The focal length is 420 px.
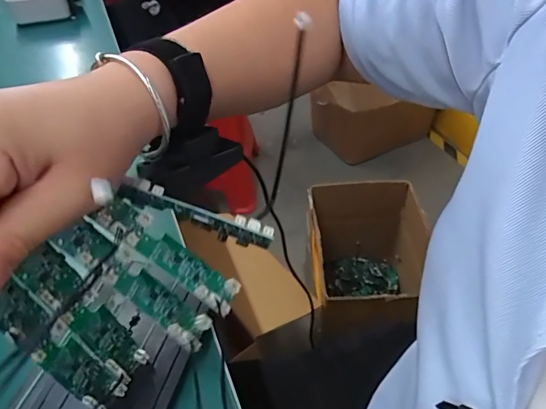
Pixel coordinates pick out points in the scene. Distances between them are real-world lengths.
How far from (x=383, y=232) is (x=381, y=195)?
0.136 meters

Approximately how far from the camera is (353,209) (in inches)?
40.84

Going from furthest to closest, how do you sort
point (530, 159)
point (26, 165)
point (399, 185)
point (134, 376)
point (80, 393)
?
point (399, 185)
point (134, 376)
point (80, 393)
point (530, 159)
point (26, 165)

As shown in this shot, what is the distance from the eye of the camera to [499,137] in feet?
0.772

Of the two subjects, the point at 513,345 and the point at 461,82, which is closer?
the point at 513,345

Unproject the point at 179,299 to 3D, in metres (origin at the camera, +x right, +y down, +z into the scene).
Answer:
(-0.059, 0.060, 0.265)

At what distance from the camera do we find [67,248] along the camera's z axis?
8.55 inches

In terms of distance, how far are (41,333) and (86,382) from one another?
0.050 meters

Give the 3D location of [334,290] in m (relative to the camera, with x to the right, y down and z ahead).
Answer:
(0.159, 0.221, 1.069)

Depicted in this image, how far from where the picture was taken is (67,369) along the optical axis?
0.231 metres

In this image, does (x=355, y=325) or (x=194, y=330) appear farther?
(x=355, y=325)

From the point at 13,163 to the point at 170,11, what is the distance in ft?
3.215

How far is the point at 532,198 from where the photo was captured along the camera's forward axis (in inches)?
8.13

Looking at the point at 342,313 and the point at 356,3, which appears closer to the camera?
the point at 356,3

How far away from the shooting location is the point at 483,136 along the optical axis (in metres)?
0.251

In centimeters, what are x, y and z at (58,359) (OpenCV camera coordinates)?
(-11.7, 8.5, 22.7)

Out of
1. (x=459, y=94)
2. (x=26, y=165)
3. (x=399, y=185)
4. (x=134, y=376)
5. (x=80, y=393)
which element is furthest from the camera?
(x=399, y=185)

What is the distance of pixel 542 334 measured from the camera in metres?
0.175

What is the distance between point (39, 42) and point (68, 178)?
674 mm

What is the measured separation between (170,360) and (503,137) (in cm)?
24.9

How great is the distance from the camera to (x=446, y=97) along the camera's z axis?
0.308 meters

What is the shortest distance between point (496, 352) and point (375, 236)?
0.916 meters

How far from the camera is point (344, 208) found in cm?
103.1
